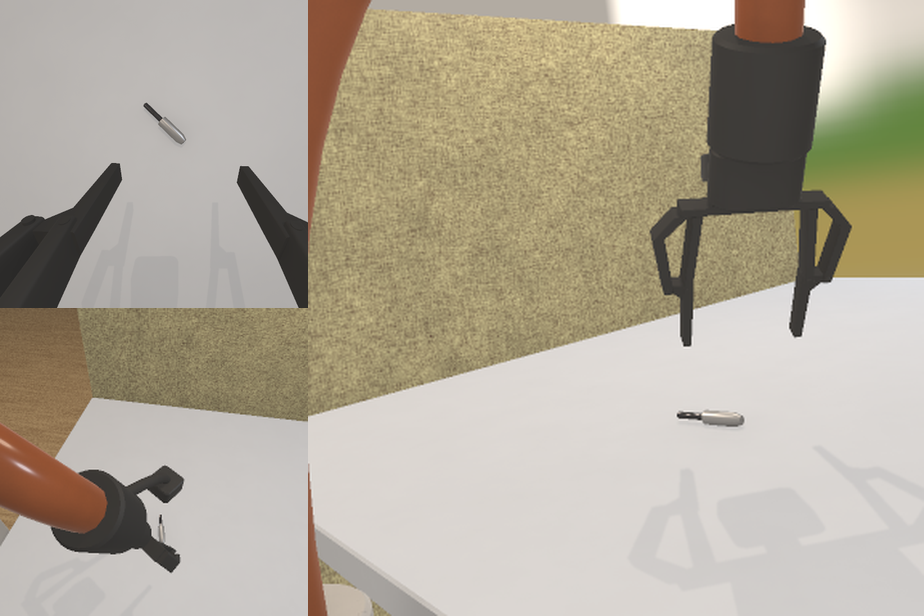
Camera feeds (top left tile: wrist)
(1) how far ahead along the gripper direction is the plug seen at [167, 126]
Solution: Still 9.0cm.
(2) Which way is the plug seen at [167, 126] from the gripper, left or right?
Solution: I'm going with left.
